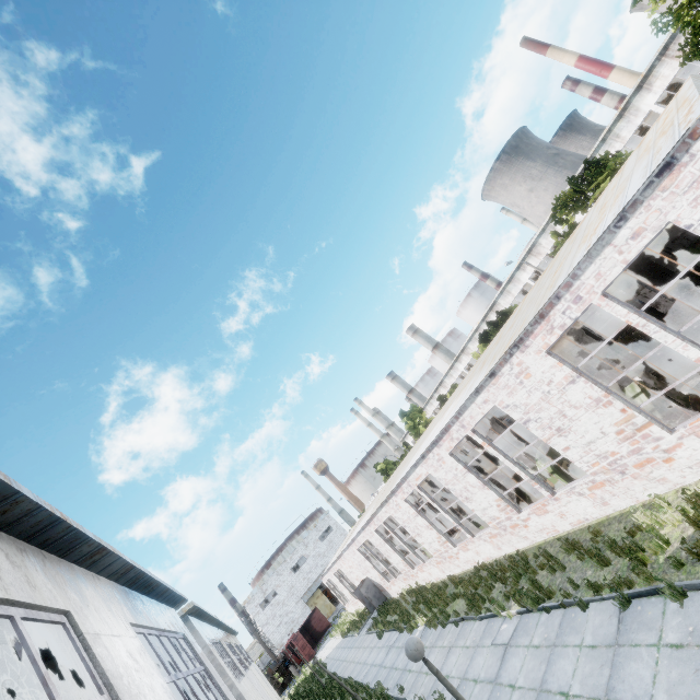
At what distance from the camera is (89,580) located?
555cm

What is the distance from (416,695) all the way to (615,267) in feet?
47.2

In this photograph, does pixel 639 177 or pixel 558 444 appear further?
pixel 558 444

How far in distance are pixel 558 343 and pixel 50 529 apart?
43.1 ft

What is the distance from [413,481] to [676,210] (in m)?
13.7

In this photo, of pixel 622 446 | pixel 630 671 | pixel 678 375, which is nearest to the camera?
pixel 630 671

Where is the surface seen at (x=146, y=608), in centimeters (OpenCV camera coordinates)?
(-456, 578, 782)

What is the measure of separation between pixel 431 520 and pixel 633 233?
15.2 metres

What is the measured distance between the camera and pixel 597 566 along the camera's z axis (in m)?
9.00

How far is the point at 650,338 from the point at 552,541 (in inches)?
456

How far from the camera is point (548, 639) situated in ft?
28.5

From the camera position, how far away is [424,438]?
62.3 feet

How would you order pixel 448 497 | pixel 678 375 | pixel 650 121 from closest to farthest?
pixel 678 375
pixel 448 497
pixel 650 121

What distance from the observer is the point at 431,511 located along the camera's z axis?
3925 centimetres

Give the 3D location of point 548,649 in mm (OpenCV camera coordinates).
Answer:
(4781, 7205, 8430)

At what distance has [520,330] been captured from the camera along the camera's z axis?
9.27m

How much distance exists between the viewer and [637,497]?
930 cm

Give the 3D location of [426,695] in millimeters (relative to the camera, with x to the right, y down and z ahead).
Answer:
(2610, 11847, 12016)

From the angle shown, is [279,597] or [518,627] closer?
[518,627]

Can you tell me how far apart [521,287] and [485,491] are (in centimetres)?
3595

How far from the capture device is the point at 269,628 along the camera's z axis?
170ft

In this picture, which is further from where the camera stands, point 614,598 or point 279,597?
point 279,597

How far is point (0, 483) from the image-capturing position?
3.46 metres
